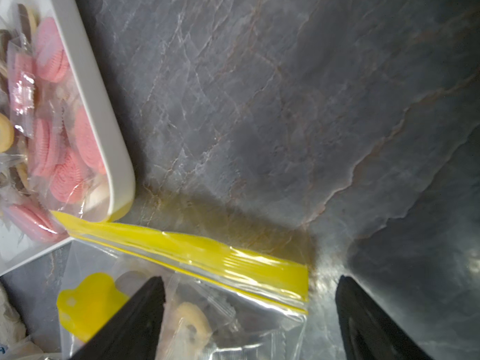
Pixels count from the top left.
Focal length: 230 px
Operator: Which image direction, left or right, takes a centred tool toward the pink cookie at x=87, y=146?
Robot: Left.
Operator: Does the right side of the frame lie nearer to the pink cookie than the left side does?
Robot: No.
